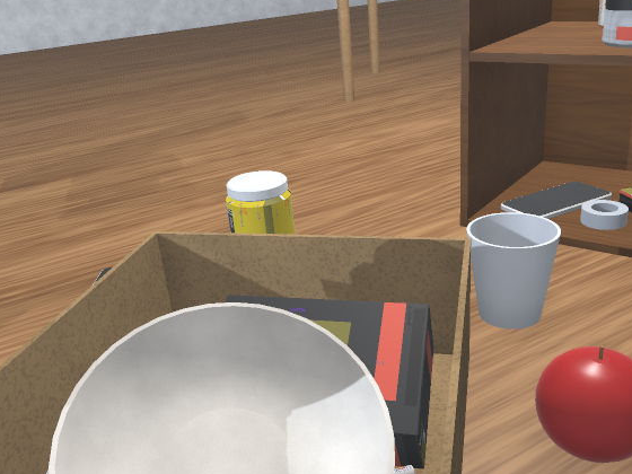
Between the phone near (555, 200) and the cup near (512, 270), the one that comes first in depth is the cup.
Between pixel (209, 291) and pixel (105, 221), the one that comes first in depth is pixel (209, 291).
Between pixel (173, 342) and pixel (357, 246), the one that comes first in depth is pixel (173, 342).
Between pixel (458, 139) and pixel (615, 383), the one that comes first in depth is pixel (615, 383).
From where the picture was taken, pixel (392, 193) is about 102.8 centimeters away.
